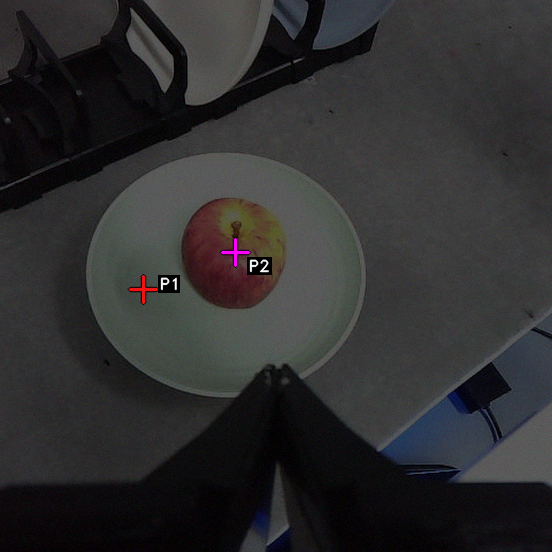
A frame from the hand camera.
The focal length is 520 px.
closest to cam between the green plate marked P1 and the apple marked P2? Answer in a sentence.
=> The apple is in front.
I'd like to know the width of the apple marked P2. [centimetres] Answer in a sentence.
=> It measures about 6.9 cm.
